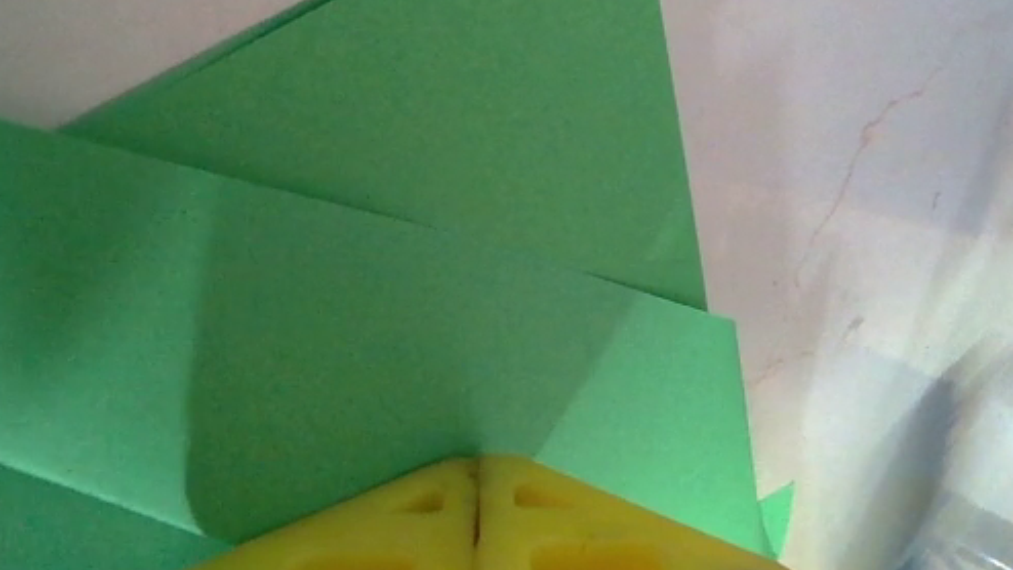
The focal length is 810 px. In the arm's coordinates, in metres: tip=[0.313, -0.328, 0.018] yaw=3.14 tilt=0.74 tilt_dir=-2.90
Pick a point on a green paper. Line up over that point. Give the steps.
Green paper: pixel (421, 179)
Spot straight below the gripper: (469, 493)
Gap right in the image ≈ -0.007 m
Gap up in the image ≈ 0.040 m
Image right, in the arm's axes = (cos(yaw), sin(yaw)) = (cos(3.14), sin(3.14)) = (-1.000, 0.002)
Image up, in the arm's axes = (-sin(yaw), cos(yaw)) = (-0.002, -1.000)
Move = gap right × image right + gap up × image up = -0.007 × (-1.000, 0.002) + 0.040 × (-0.002, -1.000) = (0.007, -0.040) m
New position = tip + move = (0.313, -0.328) + (0.007, -0.040) = (0.320, -0.368) m
Length of the move = √(0.007² + (-0.040)²) = 0.041 m
Lined up to begin with (within 0.02 m)? 0.041 ≥ 0.02, so no
